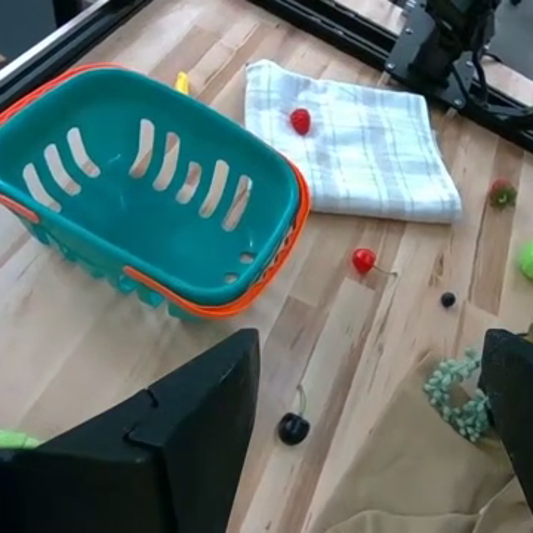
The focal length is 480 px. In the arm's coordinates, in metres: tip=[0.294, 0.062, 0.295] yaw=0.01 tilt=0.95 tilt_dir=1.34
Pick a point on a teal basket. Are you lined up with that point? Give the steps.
Teal basket: pixel (159, 191)
Spot straight below the gripper: (223, 506)
Offset right in the image ≈ -0.100 m
Offset up in the image ≈ 0.276 m
Image right, in the arm's axes = (cos(yaw), sin(yaw)) = (cos(0.01), sin(0.01)) = (1.000, 0.010)
Image up, in the arm's axes = (-sin(yaw), cos(yaw)) = (-0.010, 1.000)
Move = offset right × image right + offset up × image up = -0.100 × (1.000, 0.010) + 0.276 × (-0.010, 1.000) = (-0.103, 0.275) m
New position = tip + move = (0.294, 0.062) + (-0.103, 0.275) = (0.191, 0.337) m
Length of the move = √((-0.103)² + 0.275²) = 0.294 m
Lined up (within 0.02 m)? 0.294 ≥ 0.02, so no
